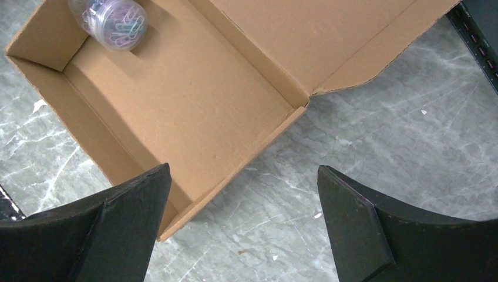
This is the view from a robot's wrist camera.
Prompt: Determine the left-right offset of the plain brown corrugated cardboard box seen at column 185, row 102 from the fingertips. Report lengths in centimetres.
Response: Left 7.4 centimetres

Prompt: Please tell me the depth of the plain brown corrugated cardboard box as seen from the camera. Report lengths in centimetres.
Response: Around 29.6 centimetres

